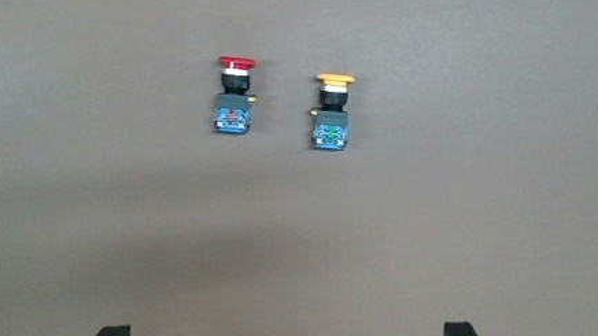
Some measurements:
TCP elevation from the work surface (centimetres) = 41
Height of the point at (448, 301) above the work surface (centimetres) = 0
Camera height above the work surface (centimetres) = 57
